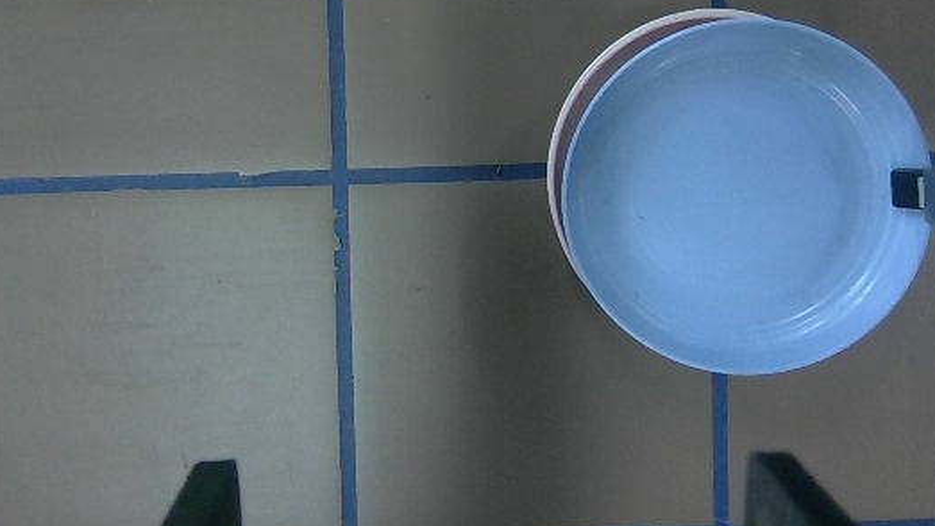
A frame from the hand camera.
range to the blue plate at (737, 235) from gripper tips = 0.369 meters
